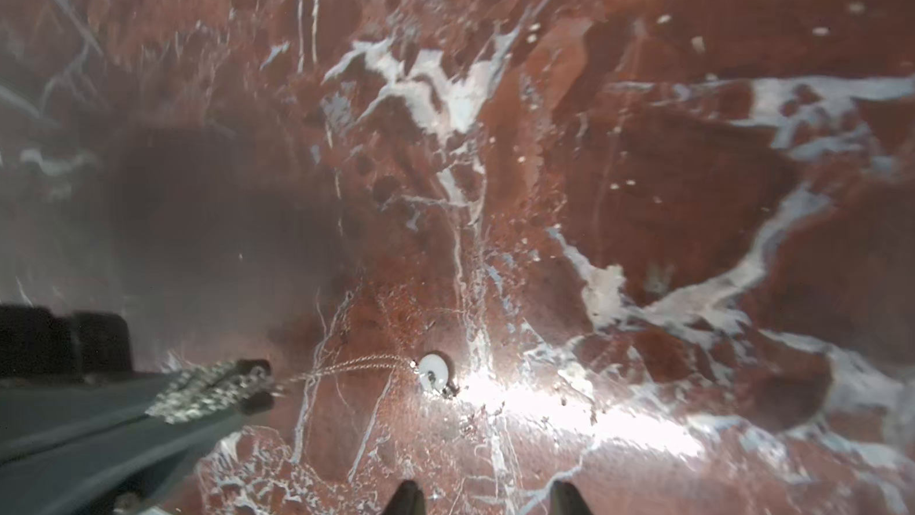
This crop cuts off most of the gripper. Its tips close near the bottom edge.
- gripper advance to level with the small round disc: 8 cm.
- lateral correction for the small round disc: Left.
